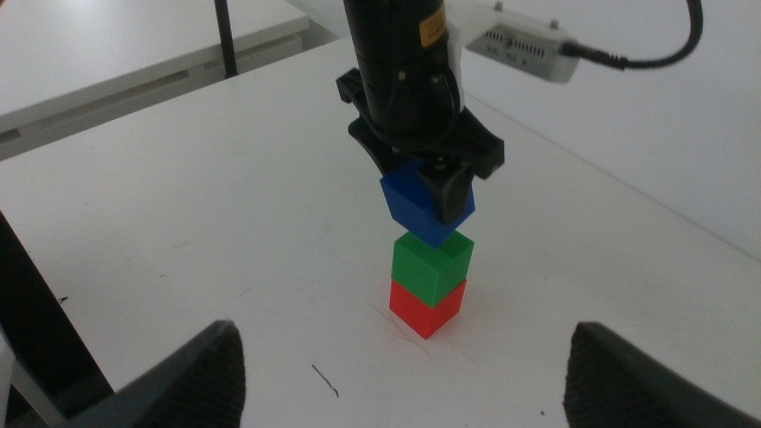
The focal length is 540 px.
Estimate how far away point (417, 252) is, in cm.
45.3
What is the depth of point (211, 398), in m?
0.097
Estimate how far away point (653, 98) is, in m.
0.615
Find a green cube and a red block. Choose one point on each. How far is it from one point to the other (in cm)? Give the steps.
Green cube: pixel (429, 269), depth ≈ 44.8 cm
Red block: pixel (423, 319), depth ≈ 49.6 cm
Gap in the image plane ≈ 5.1 cm
Depth gap = 49.6 - 44.8 = 4.8 cm
Distance = sqrt(gap in the image plane^2 + depth gap^2) = sqrt(5.1^2 + 4.8^2) = 7.0 cm
